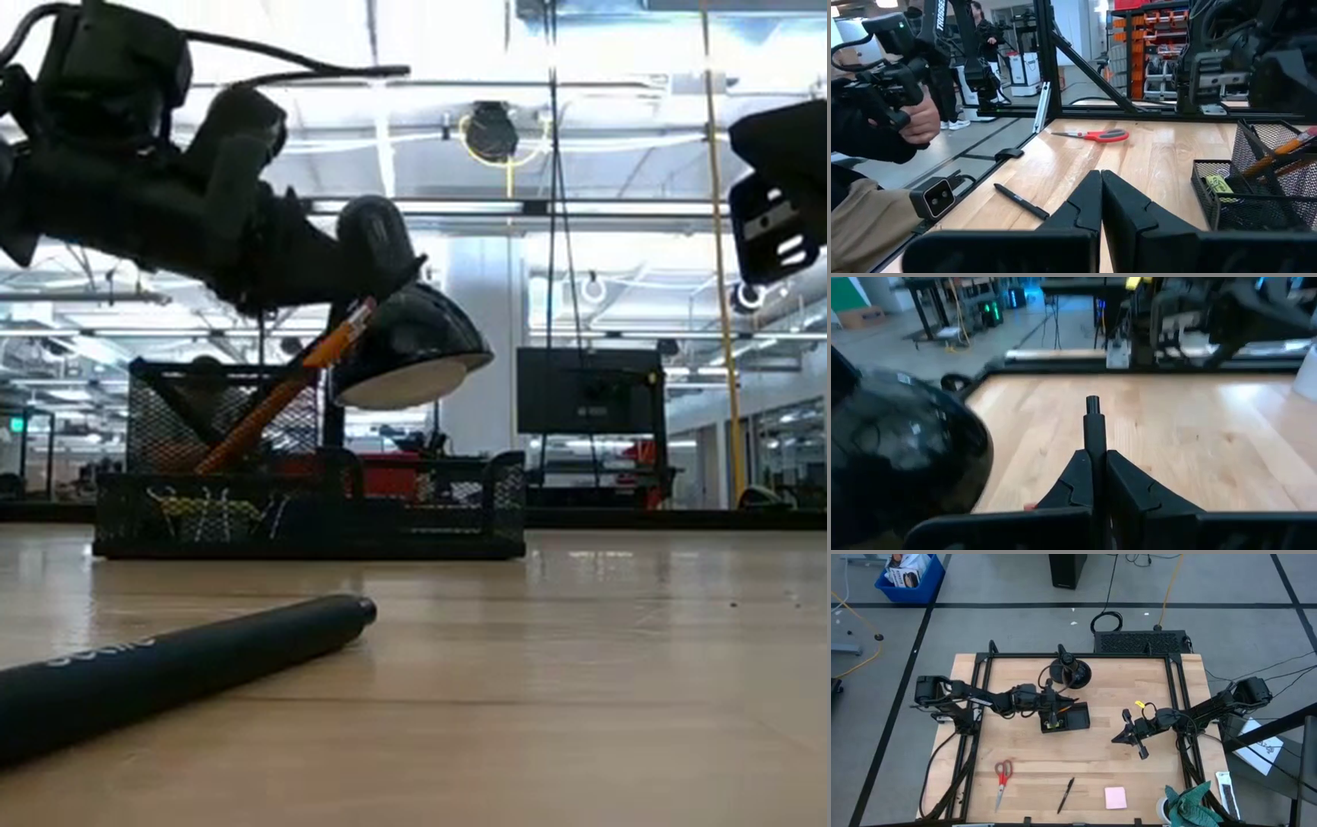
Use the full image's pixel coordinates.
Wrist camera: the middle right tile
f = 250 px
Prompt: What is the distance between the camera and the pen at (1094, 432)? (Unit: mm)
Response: ~107 mm

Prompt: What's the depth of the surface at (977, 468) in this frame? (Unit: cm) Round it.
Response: ~15 cm

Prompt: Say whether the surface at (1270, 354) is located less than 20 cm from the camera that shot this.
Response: no

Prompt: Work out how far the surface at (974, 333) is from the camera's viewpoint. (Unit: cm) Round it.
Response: ~404 cm

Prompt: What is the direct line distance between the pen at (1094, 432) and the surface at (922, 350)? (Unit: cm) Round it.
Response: ~423 cm

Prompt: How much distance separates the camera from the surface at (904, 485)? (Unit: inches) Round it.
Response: ~5 in

